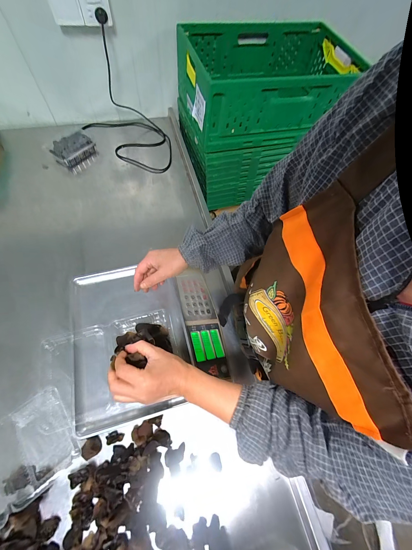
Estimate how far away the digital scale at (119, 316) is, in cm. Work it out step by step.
Edge pixels: (131, 266), (131, 421)
True size ≈ 37.7 cm
Size in the image = 421 − 266 = 155 px
Focal length ≈ 230 px
Depth = focal length × true size ÷ size in the image = 230 × 37.7 ÷ 155 = 55.9 cm
